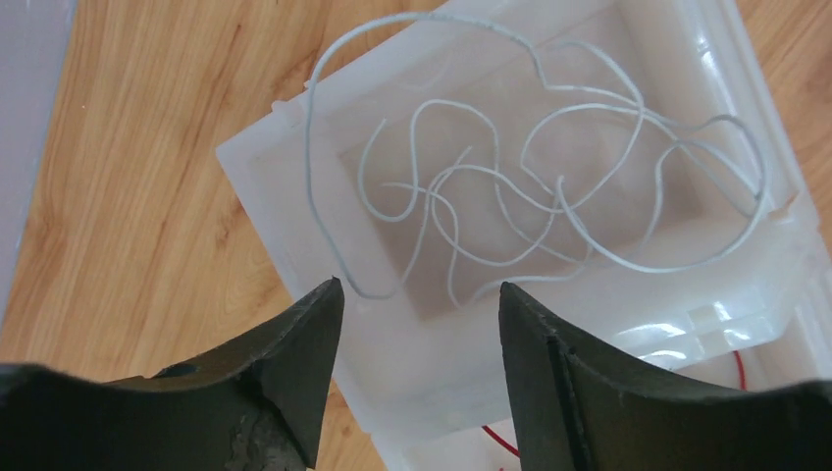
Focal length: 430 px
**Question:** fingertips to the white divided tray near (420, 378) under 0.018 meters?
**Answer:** no

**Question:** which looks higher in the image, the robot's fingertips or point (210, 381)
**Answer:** the robot's fingertips

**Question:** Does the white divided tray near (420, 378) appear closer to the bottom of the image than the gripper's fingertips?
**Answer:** yes

